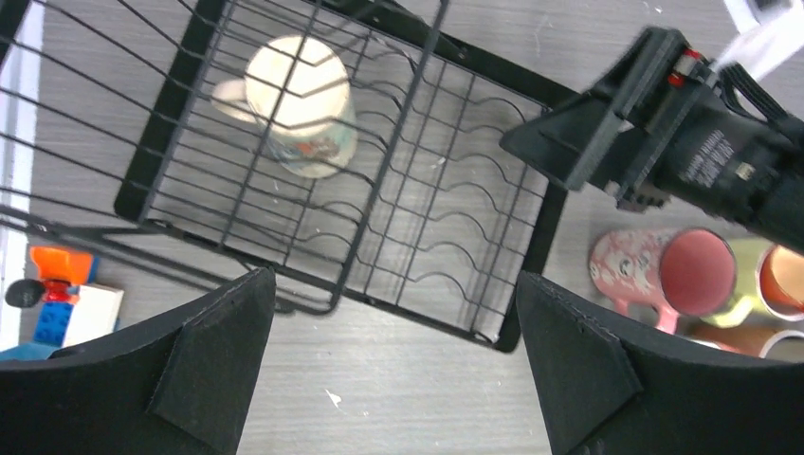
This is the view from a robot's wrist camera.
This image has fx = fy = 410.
The sideways direction that takes the gripper away from the basket at (409, 234) is left.
From the basket at (409, 234), the spot where the cup at (693, 270) is lies, in the camera's frame, 30.0 cm right, 3.8 cm down and 2.2 cm back.
